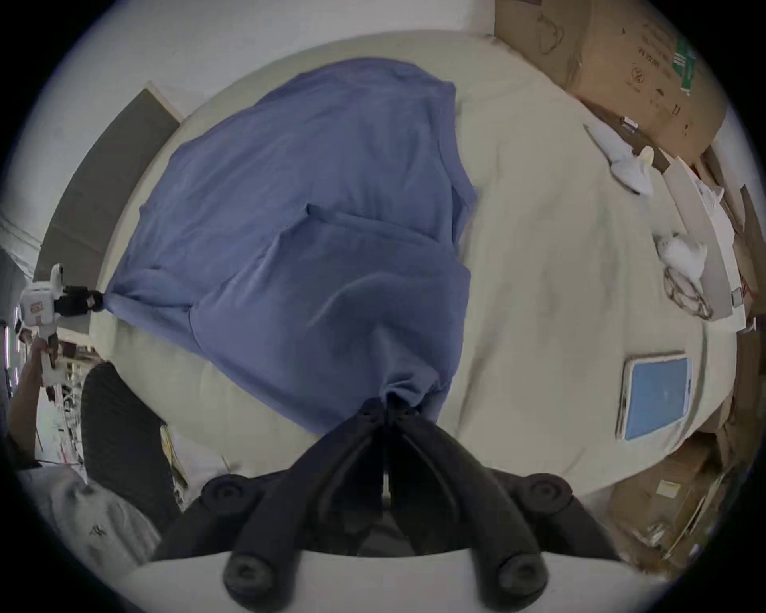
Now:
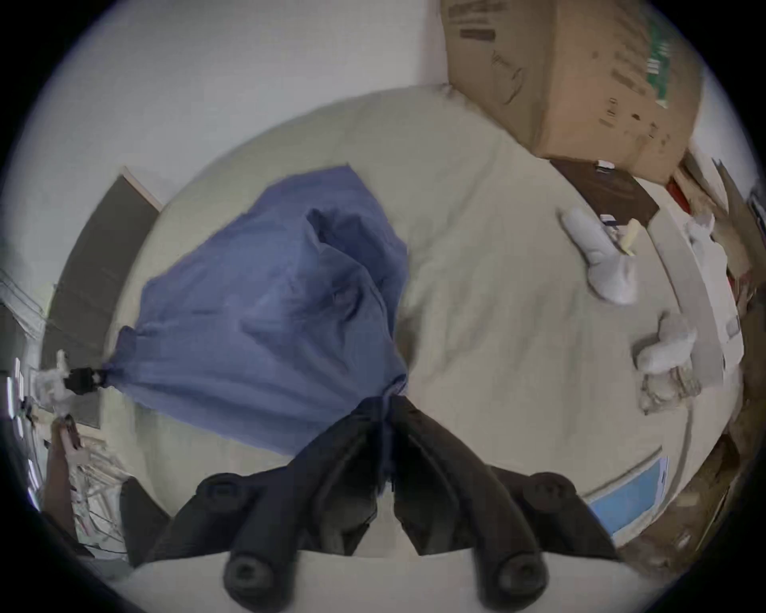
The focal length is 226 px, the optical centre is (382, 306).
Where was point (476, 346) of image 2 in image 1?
[522, 171]
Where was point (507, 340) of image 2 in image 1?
[547, 175]
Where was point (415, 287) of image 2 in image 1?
[466, 127]
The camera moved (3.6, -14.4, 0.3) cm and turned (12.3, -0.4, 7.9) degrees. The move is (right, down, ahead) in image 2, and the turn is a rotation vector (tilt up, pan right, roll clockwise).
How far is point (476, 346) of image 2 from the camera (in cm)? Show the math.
Same point in image 1: (522, 171)
Lens distortion: too large to triangulate
Depth: about 18.7 cm
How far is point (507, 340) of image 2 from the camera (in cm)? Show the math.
Same point in image 1: (547, 175)
Lens distortion: too large to triangulate
Depth: about 18.2 cm
